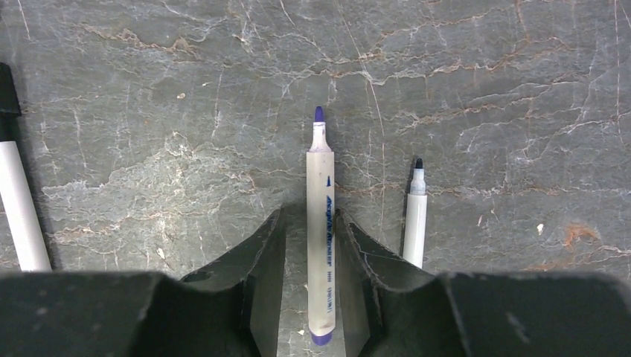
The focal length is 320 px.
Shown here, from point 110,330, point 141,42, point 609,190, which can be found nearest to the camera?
point 110,330

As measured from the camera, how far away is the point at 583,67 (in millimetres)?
155

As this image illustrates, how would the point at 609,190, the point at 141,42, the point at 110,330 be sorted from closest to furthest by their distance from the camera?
the point at 110,330, the point at 141,42, the point at 609,190

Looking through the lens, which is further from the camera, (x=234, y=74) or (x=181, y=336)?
(x=234, y=74)

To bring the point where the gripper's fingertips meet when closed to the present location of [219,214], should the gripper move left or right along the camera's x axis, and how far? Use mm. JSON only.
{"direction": "left", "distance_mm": 43}

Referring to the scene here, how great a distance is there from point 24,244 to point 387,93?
17.6 centimetres

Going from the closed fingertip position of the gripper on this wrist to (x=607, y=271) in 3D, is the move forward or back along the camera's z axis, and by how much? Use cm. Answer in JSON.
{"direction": "forward", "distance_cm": 1.9}

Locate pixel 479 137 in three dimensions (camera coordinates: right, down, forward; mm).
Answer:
(81, -21, 156)

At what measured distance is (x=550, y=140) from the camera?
159 mm

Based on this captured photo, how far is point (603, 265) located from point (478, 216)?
7.6cm

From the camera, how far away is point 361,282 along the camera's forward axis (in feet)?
0.230

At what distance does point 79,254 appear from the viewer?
0.494 ft

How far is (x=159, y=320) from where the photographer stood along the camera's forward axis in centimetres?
3.5

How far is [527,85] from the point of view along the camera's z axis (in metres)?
0.155

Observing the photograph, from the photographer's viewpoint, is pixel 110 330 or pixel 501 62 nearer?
pixel 110 330

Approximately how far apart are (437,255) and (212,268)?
0.397 feet

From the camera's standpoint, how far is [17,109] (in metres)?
0.139

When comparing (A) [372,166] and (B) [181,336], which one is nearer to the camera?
(B) [181,336]

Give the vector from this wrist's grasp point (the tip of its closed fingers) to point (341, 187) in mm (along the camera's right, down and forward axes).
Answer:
(15, -13, 5)

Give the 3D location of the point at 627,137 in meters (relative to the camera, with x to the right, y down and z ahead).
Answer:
(0.158, -0.021, 0.161)

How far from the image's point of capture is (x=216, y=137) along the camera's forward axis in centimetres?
14.8

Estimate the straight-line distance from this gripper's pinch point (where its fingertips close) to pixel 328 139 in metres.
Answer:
0.037

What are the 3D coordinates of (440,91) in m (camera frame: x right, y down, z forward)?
(0.060, -0.042, 0.152)

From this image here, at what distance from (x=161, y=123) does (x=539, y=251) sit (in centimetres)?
19.7

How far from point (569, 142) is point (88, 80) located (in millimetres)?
231

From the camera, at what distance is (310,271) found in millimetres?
149

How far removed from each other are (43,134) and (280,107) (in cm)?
10.8
